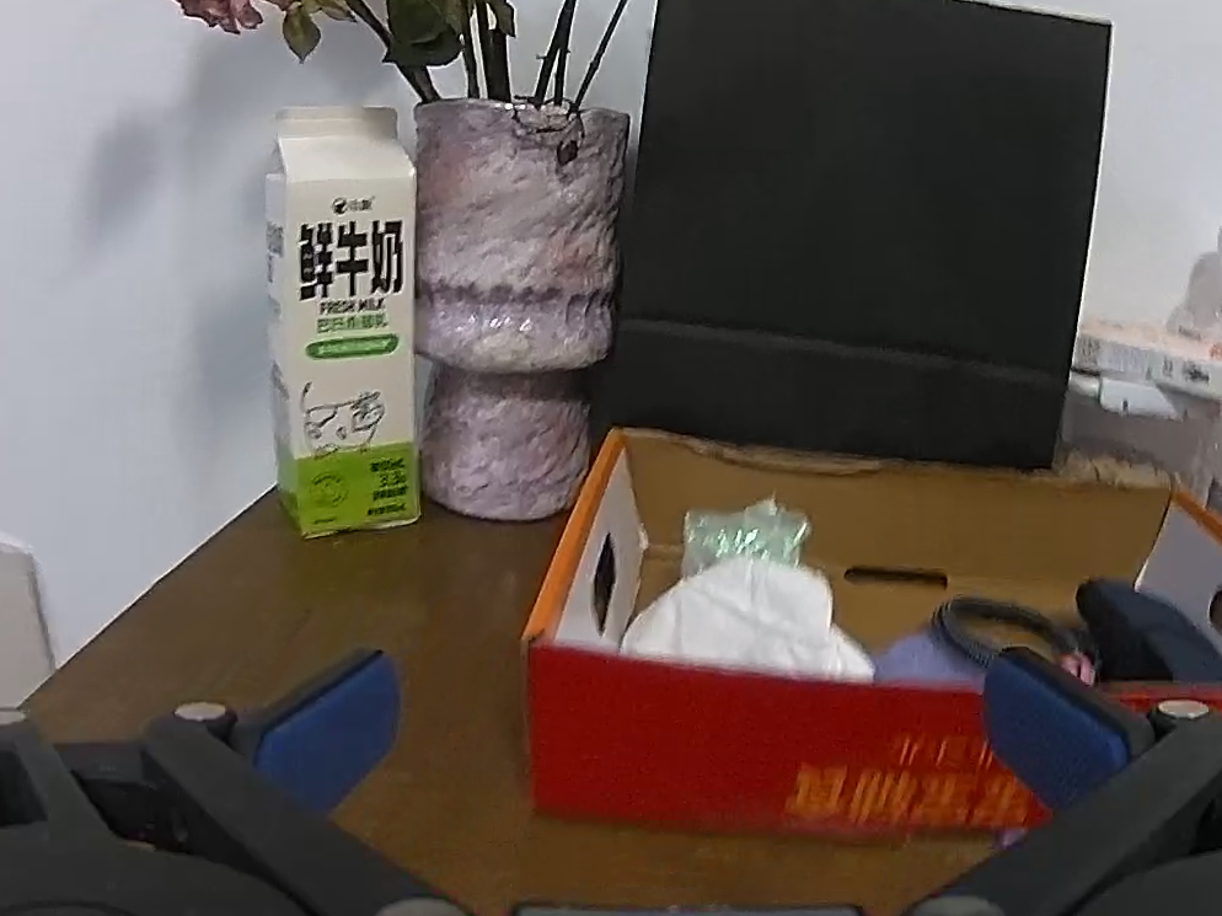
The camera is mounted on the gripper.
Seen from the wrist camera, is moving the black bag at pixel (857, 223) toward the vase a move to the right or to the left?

Left

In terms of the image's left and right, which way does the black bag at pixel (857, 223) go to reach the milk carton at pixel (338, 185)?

Left

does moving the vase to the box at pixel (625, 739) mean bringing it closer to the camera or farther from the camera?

Closer

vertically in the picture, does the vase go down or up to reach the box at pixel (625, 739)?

Down

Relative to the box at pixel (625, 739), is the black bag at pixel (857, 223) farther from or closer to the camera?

Farther

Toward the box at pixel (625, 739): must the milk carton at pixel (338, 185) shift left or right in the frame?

Right

